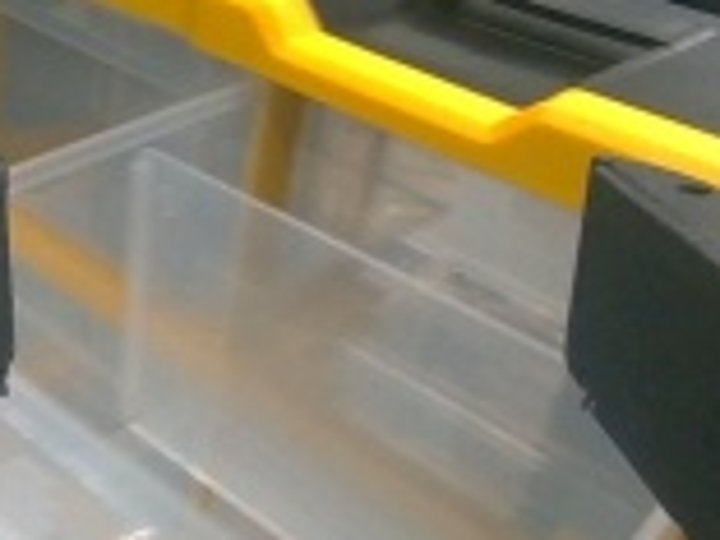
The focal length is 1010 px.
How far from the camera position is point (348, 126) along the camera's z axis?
0.223 meters

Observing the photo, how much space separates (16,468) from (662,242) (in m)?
0.163

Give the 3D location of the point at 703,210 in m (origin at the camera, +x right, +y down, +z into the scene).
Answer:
(0.030, -0.006, 0.095)

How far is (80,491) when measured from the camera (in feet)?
0.708

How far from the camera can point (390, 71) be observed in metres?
0.209

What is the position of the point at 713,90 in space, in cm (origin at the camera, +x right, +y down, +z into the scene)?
(6.8, -3.6, 20.8)

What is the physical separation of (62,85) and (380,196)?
0.114 m

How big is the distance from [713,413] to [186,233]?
13.1 cm

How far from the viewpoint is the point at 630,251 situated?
0.098m

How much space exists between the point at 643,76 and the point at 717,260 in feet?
0.431

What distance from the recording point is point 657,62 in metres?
0.220

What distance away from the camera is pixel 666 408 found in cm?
9.5

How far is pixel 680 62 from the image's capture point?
0.730 ft

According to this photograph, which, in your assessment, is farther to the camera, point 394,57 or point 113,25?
point 113,25

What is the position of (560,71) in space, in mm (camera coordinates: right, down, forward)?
(44, -45, 231)

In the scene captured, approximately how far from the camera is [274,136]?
23.3cm

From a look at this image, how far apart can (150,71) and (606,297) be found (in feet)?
0.532

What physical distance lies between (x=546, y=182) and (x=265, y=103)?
0.235ft

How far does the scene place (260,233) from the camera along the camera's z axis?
0.193 metres
